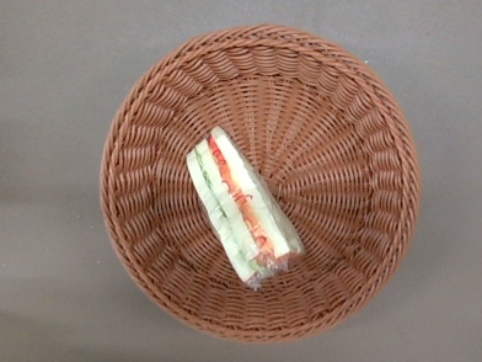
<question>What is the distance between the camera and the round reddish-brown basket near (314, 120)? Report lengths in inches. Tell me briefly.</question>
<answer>From the viewpoint of this photo, the round reddish-brown basket near (314, 120) is 17.9 in away.</answer>
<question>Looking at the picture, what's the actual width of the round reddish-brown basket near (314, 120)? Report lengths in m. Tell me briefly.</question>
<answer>The width of the round reddish-brown basket near (314, 120) is 0.290 m.</answer>
